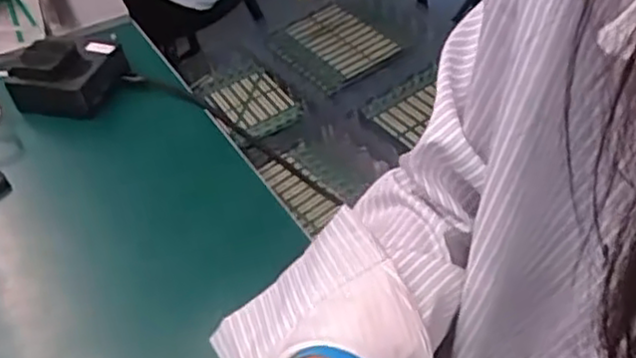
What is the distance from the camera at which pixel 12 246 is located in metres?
0.475

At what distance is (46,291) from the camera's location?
450 mm

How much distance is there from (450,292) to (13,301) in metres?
0.268

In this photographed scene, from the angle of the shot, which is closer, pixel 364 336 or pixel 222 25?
pixel 364 336

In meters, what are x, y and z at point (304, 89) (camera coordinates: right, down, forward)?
(-0.018, -0.128, 1.004)

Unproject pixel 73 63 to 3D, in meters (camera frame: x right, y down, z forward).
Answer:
(-0.189, -0.090, 0.555)

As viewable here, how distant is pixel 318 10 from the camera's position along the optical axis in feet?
3.739

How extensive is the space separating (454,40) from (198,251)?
22.9 centimetres

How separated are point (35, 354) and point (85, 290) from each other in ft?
0.153

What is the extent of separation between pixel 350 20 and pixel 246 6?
0.563 ft

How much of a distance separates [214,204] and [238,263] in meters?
0.054

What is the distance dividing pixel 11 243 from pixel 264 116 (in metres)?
0.522

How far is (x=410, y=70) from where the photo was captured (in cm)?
102.6

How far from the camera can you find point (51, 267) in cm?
46.1

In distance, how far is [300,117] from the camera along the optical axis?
3.155 feet

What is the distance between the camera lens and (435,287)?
0.361 m

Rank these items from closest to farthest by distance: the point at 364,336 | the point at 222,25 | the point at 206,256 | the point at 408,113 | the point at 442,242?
the point at 364,336 → the point at 442,242 → the point at 206,256 → the point at 408,113 → the point at 222,25

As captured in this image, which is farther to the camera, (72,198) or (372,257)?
(72,198)

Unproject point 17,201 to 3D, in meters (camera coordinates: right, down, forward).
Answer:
(-0.206, 0.015, 0.500)

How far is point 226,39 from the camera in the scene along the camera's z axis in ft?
3.629

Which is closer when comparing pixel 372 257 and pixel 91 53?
pixel 372 257

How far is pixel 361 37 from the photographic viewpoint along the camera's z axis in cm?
110.3

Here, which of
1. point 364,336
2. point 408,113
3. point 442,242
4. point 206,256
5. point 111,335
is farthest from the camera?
point 408,113
